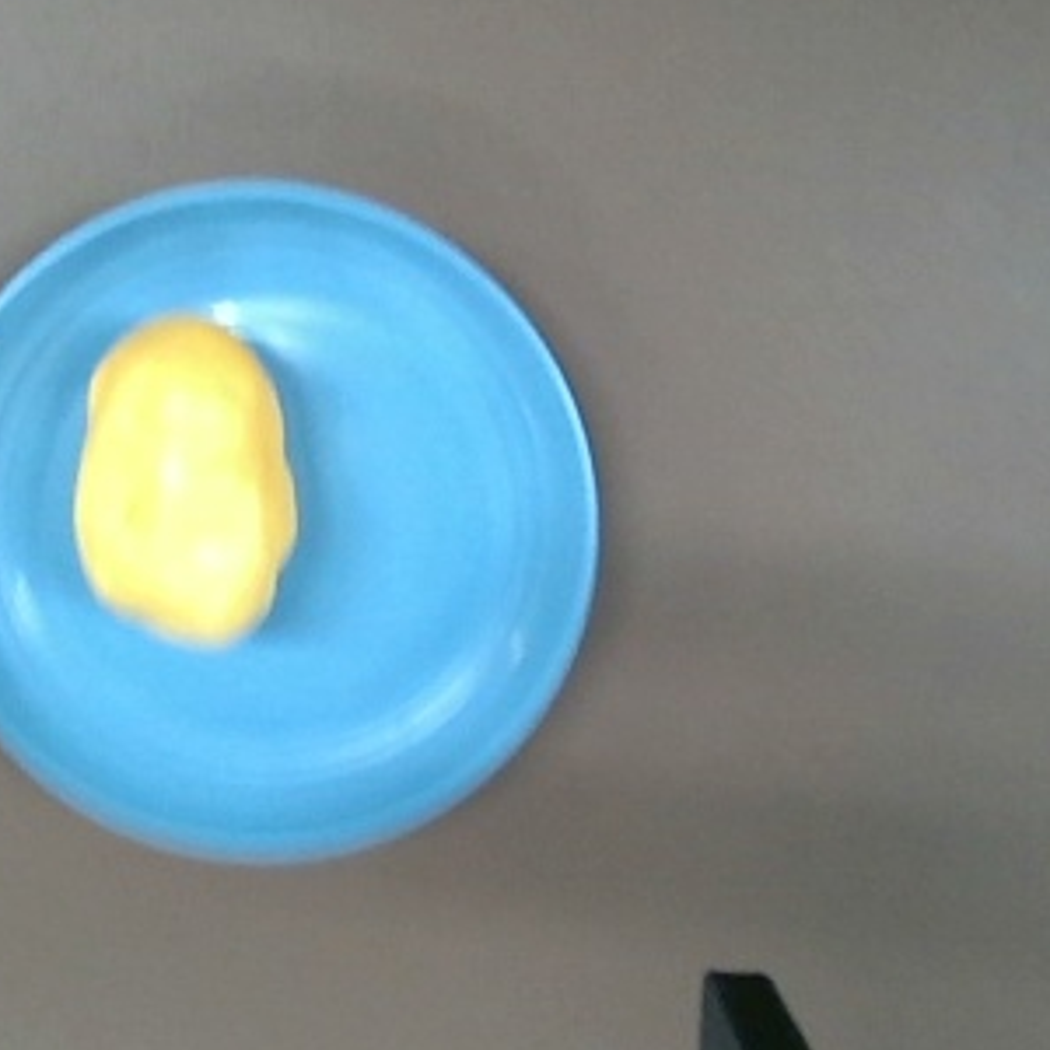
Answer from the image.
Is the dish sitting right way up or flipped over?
It is sitting right way up.
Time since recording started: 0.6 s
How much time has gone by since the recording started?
0.6 seconds have gone by since the recording started.
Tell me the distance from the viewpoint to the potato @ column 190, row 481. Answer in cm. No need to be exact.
37 centimetres
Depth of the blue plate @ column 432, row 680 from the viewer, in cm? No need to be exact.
42 centimetres
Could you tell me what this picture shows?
A lumpy yellow object sits on a round blue plate on a plain grey-brown surface, with a dark tip poking in at the bottom edge.
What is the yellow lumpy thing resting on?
A blue plate
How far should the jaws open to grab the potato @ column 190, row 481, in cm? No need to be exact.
6 centimetres
